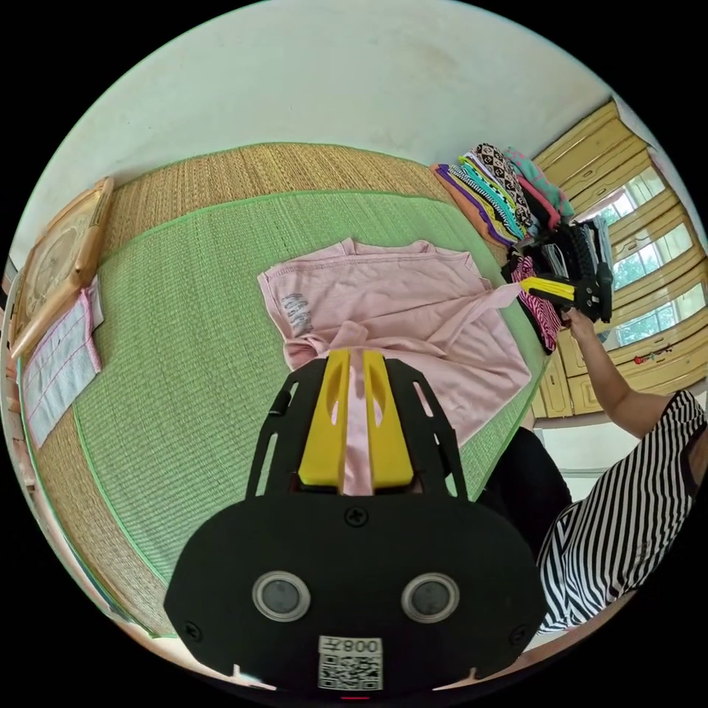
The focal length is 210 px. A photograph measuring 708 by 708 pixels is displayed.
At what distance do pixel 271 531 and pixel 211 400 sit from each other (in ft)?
0.77

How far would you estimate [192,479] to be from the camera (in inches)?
7.23

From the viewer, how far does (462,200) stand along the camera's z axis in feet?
1.89

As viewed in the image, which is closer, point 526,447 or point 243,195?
point 243,195

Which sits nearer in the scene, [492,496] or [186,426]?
[186,426]

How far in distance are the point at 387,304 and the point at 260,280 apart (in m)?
0.20

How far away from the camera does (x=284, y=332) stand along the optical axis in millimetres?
261

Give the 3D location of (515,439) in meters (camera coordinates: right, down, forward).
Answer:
(0.387, 0.189, 0.397)

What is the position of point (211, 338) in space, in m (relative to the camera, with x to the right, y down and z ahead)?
(-0.191, -0.030, 0.233)

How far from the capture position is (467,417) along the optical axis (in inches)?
13.44

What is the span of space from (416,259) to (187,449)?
1.688 feet

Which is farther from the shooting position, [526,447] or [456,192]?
[456,192]

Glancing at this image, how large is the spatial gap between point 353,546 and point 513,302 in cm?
78.2

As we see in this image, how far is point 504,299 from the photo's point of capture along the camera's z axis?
17.81 inches

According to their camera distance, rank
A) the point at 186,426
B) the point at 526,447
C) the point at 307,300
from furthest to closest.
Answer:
the point at 526,447 > the point at 307,300 > the point at 186,426

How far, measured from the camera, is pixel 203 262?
243mm

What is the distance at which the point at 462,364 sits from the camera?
0.37 meters

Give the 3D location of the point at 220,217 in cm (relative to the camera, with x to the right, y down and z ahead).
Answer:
(-23.6, -24.9, 26.3)

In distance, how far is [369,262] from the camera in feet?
1.15

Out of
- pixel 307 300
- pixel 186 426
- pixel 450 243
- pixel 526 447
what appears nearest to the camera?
pixel 186 426

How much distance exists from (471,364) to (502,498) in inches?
11.47

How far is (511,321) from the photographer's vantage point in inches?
20.34

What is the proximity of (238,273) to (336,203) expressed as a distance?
0.26 metres
